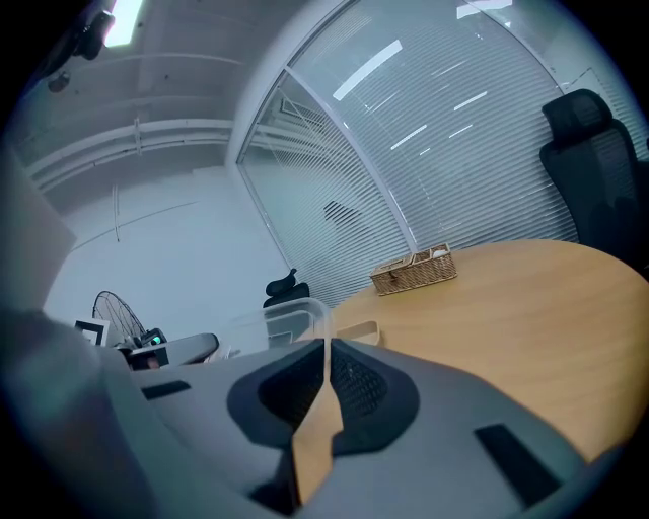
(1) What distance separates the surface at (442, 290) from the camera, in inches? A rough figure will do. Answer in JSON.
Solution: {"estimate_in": 16}
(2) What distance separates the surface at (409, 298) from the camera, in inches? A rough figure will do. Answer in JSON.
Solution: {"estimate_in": 19}
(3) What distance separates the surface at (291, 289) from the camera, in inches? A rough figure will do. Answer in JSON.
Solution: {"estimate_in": 46}
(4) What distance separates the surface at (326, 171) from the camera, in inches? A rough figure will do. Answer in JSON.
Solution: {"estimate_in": 35}
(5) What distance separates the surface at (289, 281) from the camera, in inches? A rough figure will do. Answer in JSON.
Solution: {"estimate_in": 47}
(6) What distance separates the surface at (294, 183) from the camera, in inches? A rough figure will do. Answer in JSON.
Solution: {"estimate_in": 43}
